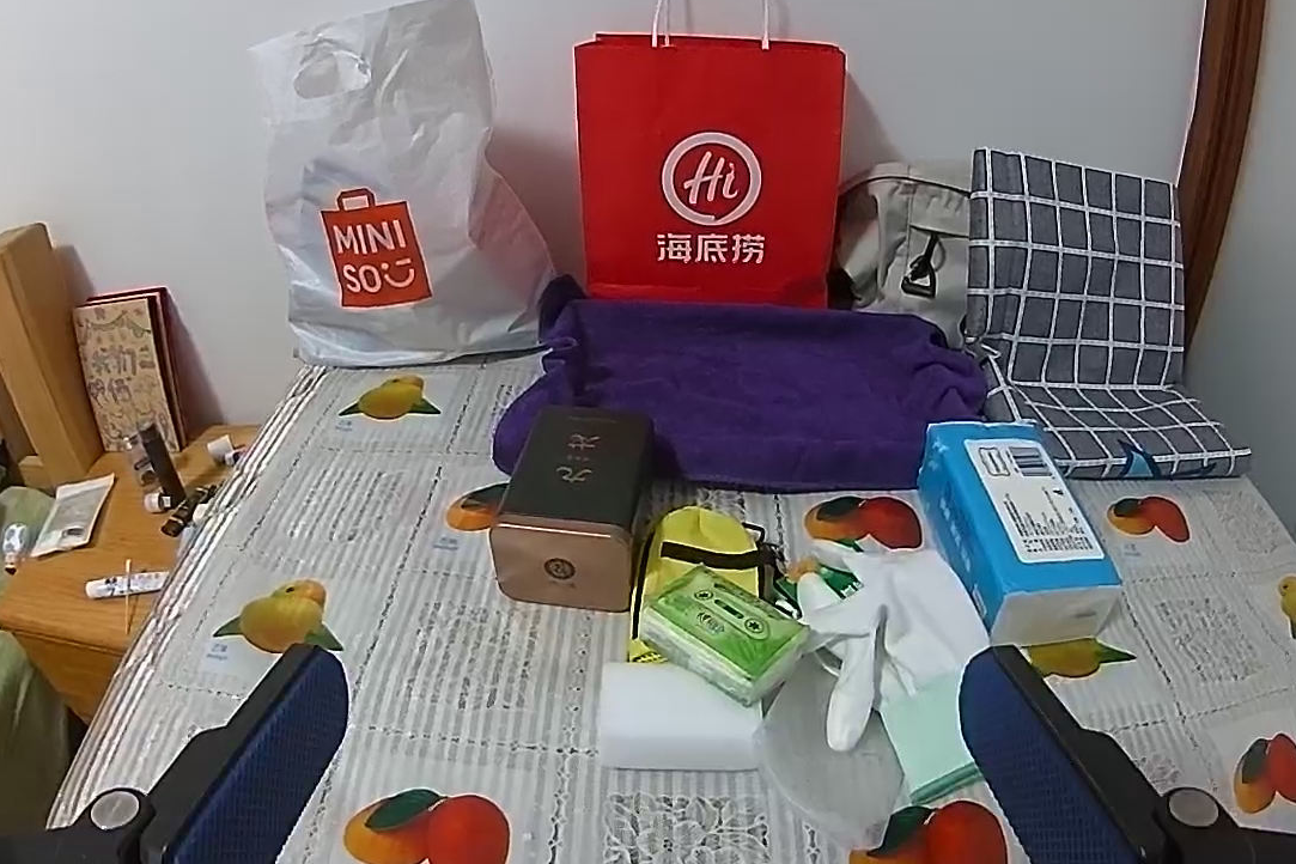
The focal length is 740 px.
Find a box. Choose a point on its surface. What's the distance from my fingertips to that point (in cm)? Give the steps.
Where the fingertips would meet: pixel (654, 633), depth ≈ 13.1 cm
Box: pixel (570, 503), depth ≈ 41.5 cm
Ahead = object depth - fingertip depth = 41.5 - 13.1 = 28.4 cm
Right of the fingertips ≈ -4.8 cm
Down from the fingertips ≈ 0.0 cm
Distance = √(ahead² + right² + down²) = √(28.4² + (-4.8)² + 0.0²) = 28.8 cm
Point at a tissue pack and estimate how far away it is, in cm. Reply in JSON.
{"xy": [1016, 527], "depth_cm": 40.5}
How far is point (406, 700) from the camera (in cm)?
37.0
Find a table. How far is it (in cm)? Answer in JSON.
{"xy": [478, 664], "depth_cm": 39.7}
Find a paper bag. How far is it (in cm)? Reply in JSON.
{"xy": [711, 174], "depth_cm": 60.1}
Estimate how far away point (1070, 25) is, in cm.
60.7
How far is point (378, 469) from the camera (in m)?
0.532
